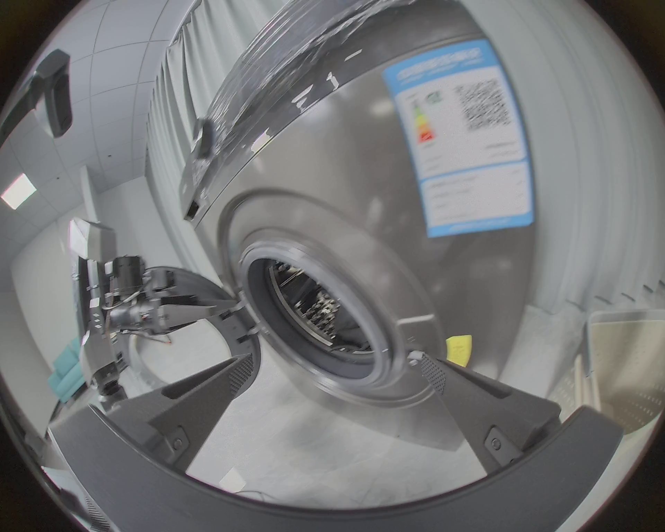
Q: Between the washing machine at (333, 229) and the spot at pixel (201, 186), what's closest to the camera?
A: The washing machine at (333, 229)
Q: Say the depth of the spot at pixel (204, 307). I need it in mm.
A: 253 mm
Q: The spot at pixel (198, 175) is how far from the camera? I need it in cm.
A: 23 cm
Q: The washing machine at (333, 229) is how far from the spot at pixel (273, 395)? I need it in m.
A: 0.86 m
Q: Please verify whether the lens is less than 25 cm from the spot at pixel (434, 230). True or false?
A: True
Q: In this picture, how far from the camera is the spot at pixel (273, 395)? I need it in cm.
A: 69 cm
